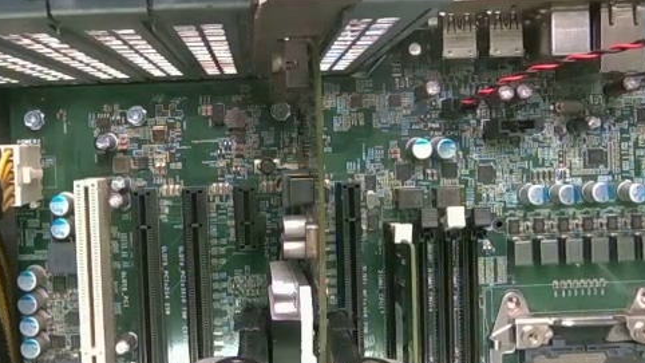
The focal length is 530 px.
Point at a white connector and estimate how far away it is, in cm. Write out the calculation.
Position in the image: (93, 217)
Edges: (78, 284), (111, 283)
Size in the image = sqrt((111 - 78)^2 + (284 - 283)^2) = 33 px
Physical size ≈ 1.3 cm
Distance from the camera = focal length * physical size / size in the image = 530 * 1.3 / 33 = 20.9 cm
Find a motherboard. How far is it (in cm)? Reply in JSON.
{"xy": [505, 233], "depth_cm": 21.5}
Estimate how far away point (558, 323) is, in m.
0.21
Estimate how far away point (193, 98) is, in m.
0.21
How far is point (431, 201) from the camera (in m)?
0.21
